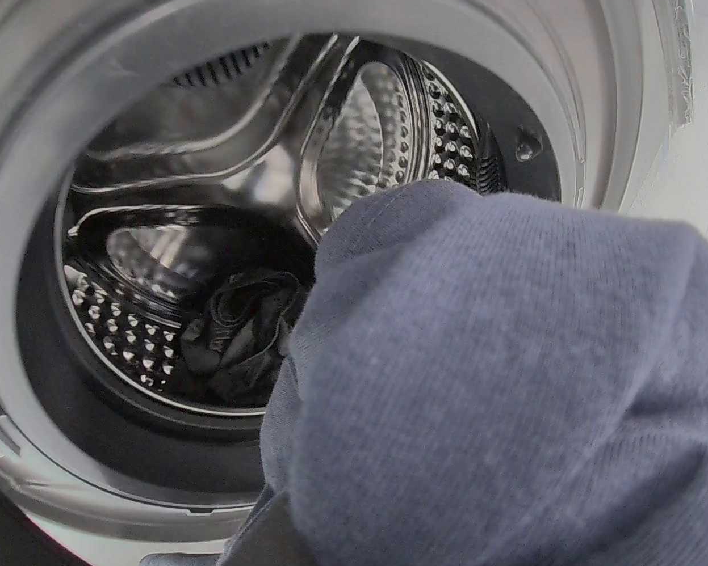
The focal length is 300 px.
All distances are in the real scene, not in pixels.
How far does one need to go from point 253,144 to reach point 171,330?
0.286m

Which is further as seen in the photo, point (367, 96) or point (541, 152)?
point (367, 96)

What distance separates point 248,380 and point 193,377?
0.068 m

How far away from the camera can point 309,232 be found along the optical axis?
0.399 m

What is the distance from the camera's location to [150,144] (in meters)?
0.263

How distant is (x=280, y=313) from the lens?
0.304 meters

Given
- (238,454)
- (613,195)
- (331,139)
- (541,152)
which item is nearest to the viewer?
(541,152)

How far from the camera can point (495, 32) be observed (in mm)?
58

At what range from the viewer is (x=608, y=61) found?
85 mm

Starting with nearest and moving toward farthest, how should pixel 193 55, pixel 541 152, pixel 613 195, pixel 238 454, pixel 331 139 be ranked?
pixel 193 55, pixel 541 152, pixel 613 195, pixel 238 454, pixel 331 139

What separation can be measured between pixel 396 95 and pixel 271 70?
0.612ft

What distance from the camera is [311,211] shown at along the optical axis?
384 millimetres

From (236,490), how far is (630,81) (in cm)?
36.7

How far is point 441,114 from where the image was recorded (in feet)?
1.191

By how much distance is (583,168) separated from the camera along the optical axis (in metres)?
0.129

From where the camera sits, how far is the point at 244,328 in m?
0.295

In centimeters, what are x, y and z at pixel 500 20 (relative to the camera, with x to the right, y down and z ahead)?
(4.0, -7.4, 5.7)

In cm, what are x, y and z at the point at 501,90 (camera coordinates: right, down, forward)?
(4.9, -6.5, 7.9)

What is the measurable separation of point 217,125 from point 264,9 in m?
0.293

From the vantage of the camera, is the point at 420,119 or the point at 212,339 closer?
the point at 212,339

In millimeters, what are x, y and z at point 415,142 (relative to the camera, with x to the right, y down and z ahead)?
(93, -218, 418)

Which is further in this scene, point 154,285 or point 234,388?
point 154,285

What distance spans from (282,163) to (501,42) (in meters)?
0.304
